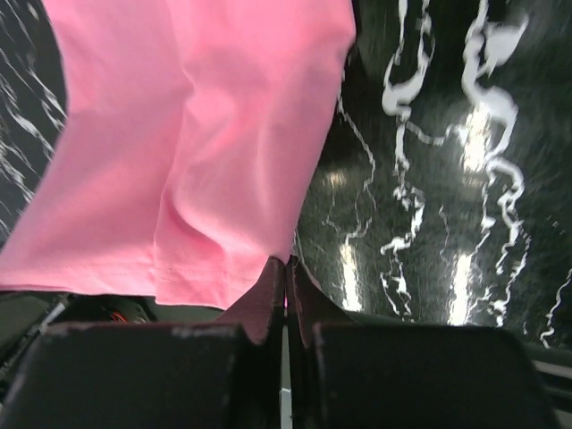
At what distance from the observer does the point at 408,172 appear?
20.9cm

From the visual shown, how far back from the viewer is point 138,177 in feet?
0.721

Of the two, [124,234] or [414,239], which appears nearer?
[124,234]

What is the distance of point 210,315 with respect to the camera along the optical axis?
39.3 cm

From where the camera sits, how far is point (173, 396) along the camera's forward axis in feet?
0.099

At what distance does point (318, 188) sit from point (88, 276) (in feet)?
0.494

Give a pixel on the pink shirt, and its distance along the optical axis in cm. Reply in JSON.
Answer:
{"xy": [197, 133], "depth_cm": 22.6}

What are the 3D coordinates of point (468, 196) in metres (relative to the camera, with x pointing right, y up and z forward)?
(0.104, 0.013, 0.202)

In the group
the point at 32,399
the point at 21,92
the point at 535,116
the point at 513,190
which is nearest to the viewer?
the point at 32,399

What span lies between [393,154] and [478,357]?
0.611 feet

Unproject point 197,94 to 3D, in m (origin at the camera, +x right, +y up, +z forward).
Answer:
(-0.058, 0.078, 0.220)

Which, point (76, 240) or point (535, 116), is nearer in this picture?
point (535, 116)

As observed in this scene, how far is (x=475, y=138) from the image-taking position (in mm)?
183

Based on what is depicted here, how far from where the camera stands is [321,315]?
85 millimetres

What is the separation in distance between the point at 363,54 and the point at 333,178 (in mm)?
78

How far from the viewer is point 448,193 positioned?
20.6 centimetres

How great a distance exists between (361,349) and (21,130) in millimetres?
422

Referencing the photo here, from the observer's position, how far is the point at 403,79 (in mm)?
181
